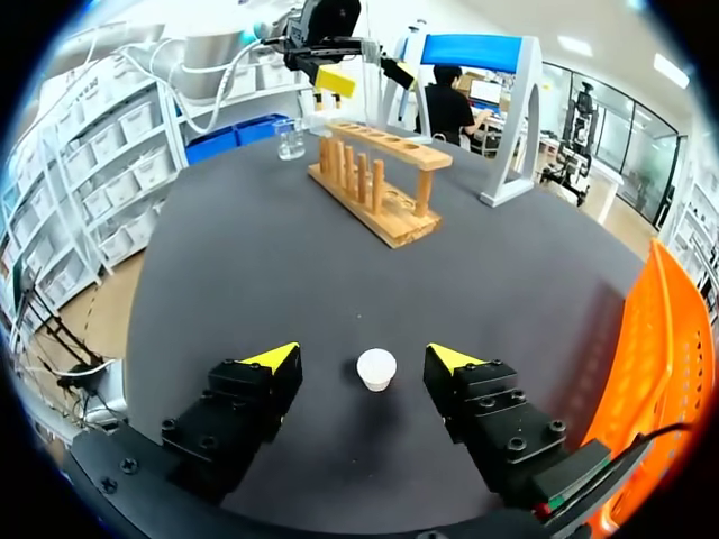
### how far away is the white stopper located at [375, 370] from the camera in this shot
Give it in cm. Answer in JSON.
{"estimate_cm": 11.9}

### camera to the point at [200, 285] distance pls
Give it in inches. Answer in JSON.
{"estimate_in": 7.9}

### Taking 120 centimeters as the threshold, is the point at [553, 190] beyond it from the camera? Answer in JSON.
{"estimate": true}

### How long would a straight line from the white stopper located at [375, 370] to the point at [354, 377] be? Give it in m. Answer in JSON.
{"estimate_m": 0.031}

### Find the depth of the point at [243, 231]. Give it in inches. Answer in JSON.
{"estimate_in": 10.5}

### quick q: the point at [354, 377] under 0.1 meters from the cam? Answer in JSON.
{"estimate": false}

